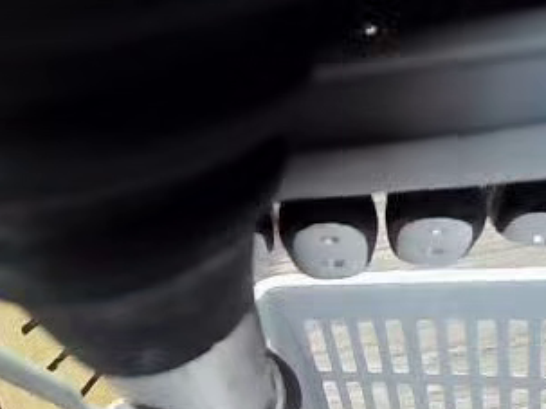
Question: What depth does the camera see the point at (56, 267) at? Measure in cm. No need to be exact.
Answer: 6

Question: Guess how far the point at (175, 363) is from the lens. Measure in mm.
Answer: 77

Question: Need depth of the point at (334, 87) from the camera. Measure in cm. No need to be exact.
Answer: 7

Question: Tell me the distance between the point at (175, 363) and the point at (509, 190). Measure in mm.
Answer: 62

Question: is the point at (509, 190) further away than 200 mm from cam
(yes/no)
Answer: No

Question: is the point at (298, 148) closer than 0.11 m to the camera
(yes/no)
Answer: Yes

